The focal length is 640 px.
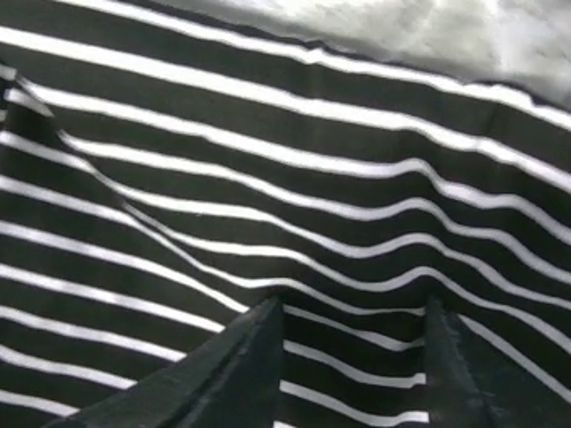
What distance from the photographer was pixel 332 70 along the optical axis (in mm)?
129

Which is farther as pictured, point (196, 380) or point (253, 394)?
point (253, 394)

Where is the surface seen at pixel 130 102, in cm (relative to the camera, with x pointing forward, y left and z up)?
(14.1, 3.2, 2.3)

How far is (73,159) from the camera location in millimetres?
153

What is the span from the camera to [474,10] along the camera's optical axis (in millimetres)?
126

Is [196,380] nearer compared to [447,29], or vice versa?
[196,380]

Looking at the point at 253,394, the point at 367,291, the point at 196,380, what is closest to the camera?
the point at 196,380

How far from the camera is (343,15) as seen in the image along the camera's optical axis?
135mm

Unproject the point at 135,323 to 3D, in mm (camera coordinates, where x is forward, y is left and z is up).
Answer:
(159, 36, -27)

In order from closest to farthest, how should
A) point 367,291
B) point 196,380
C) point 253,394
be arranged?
point 196,380 → point 253,394 → point 367,291

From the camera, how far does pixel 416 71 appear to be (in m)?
0.128

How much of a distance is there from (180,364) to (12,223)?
2.80 inches

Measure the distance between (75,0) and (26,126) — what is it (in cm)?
3.1

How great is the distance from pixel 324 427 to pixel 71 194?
82 mm

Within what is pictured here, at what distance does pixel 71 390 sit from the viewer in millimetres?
164

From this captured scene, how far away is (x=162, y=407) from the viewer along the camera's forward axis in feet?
0.281

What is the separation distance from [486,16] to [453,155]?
0.029 m

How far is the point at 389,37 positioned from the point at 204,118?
0.042 m

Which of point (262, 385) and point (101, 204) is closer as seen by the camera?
point (262, 385)

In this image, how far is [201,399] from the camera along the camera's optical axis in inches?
3.54

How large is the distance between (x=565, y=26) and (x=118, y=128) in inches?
3.77

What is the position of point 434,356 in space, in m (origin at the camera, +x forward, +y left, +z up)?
(0.127, -0.030, -0.029)

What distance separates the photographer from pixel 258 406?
0.125m
